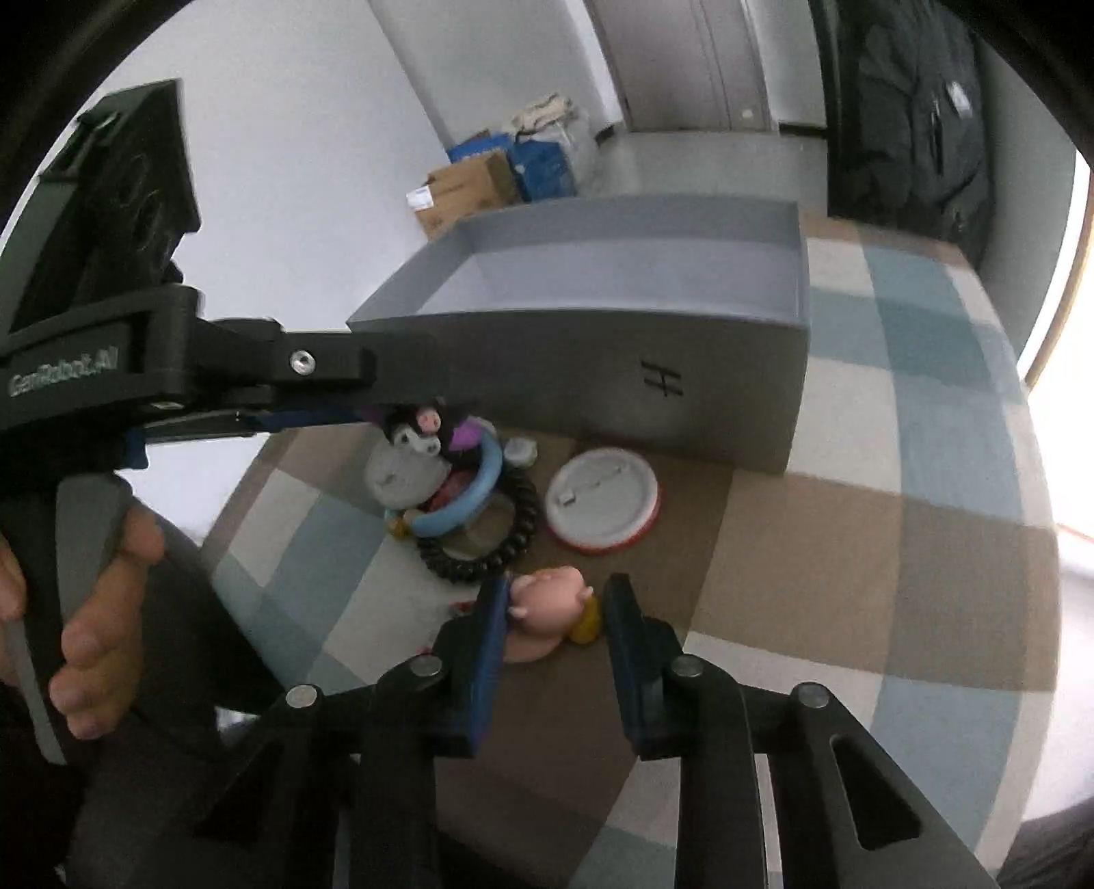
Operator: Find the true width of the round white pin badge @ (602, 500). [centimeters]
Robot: Just about 4.1 cm.
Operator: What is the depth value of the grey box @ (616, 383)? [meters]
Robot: The camera is 0.133 m from the grey box @ (616, 383).
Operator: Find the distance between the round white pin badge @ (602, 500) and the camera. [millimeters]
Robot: About 147 mm from the camera.
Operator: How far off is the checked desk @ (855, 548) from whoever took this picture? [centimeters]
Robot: About 11.0 cm from the camera.
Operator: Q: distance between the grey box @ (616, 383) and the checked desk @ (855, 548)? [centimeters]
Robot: It comes to 9.6 cm.
